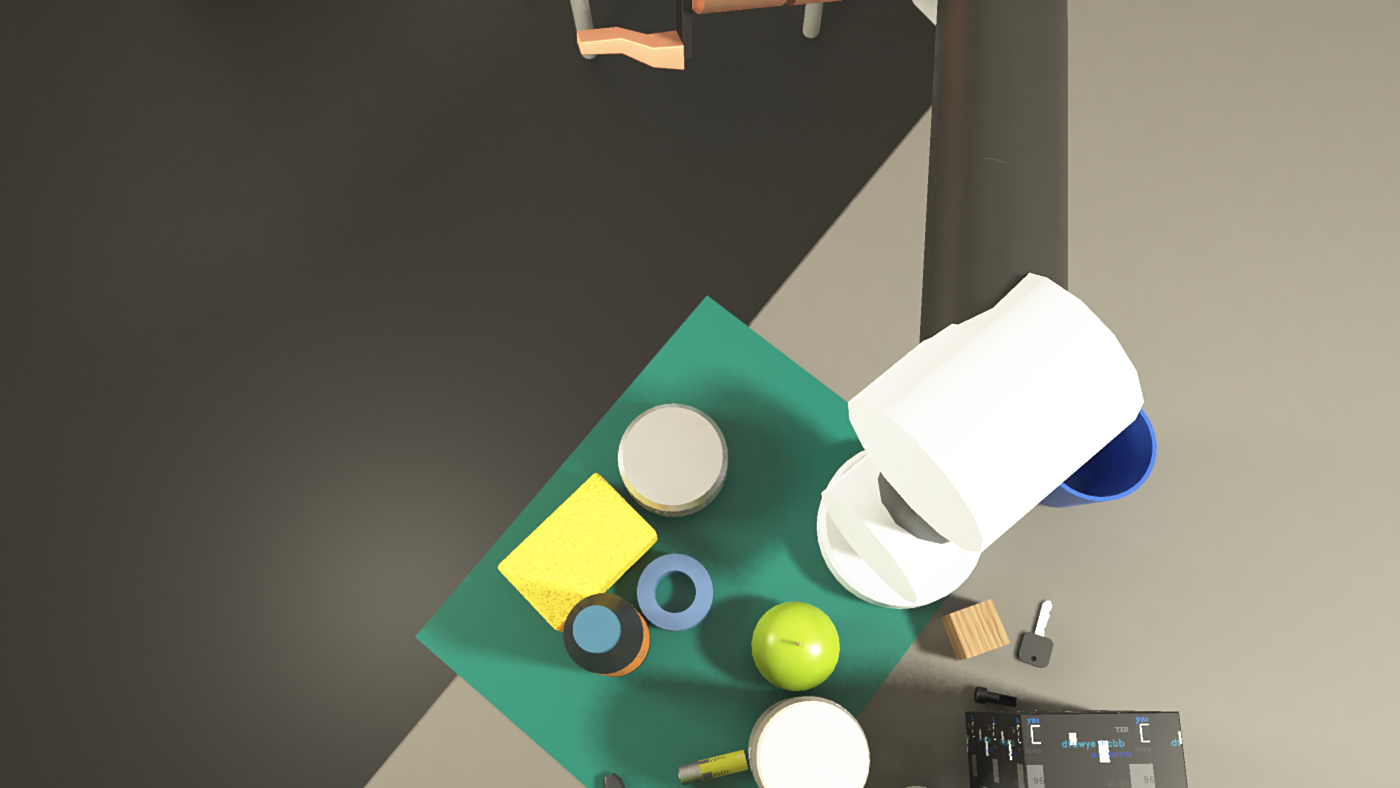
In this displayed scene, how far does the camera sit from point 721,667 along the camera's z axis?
0.874 m

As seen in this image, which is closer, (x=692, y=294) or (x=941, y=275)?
(x=941, y=275)

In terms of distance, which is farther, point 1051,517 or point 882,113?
point 882,113

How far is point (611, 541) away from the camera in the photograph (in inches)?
33.98

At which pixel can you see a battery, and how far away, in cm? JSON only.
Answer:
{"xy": [713, 767], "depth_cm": 84.2}

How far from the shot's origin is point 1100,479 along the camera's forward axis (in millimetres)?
883

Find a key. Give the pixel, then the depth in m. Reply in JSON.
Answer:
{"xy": [1037, 642], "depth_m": 0.872}

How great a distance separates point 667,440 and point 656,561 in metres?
0.093

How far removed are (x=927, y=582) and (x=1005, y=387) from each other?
0.813 ft

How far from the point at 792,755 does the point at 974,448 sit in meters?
0.323

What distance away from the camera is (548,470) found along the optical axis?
5.806ft

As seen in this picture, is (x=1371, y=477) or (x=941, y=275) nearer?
(x=941, y=275)

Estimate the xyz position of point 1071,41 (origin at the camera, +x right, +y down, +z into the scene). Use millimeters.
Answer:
(327, -310, 1009)

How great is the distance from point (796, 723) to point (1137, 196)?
537 mm

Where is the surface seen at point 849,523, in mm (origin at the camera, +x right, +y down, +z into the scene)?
(99, 86, 760)

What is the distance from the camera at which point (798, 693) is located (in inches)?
34.18

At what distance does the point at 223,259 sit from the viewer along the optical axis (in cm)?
186.9

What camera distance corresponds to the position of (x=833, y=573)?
883mm

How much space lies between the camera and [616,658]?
765mm
